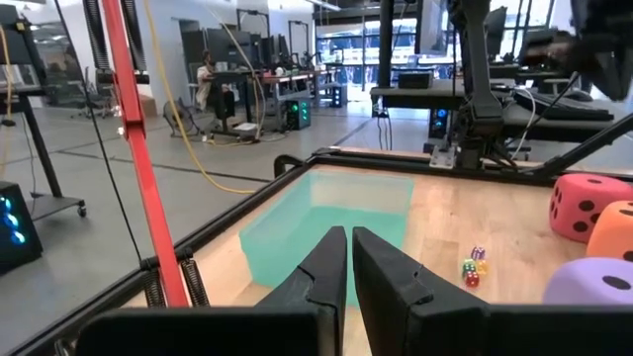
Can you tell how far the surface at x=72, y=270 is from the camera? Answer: ~1.73 meters.
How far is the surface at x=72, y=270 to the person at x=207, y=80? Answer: ~2.86 meters.
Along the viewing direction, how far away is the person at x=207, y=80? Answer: ~4.00 meters.
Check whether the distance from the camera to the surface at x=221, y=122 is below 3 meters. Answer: No.
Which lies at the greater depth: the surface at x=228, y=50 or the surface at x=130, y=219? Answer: The surface at x=228, y=50.
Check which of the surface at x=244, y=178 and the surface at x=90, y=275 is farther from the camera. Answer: The surface at x=244, y=178.
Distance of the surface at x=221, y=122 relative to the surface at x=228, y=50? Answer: ~0.96 meters.
